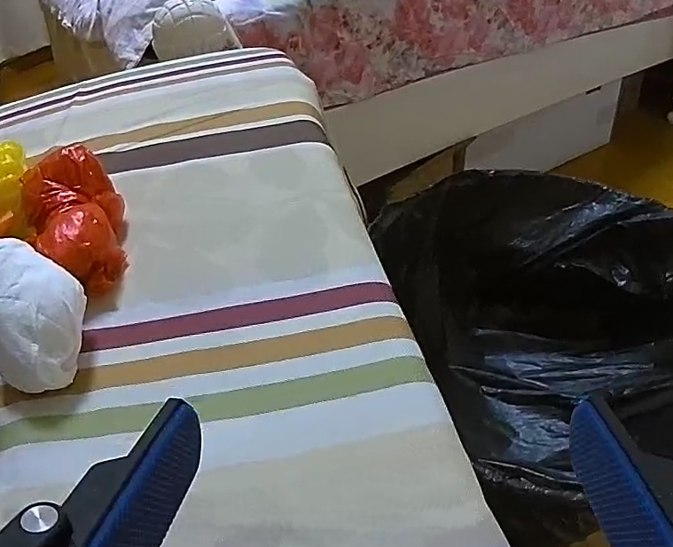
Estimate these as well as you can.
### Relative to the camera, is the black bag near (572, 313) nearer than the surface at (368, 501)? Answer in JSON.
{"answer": false}

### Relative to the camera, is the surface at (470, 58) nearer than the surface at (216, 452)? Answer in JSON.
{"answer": false}

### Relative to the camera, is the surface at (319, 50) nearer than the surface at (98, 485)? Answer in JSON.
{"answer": false}

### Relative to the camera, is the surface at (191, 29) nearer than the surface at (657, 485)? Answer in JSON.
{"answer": false}

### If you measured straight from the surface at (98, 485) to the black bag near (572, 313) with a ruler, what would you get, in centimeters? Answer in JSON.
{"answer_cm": 37.7}

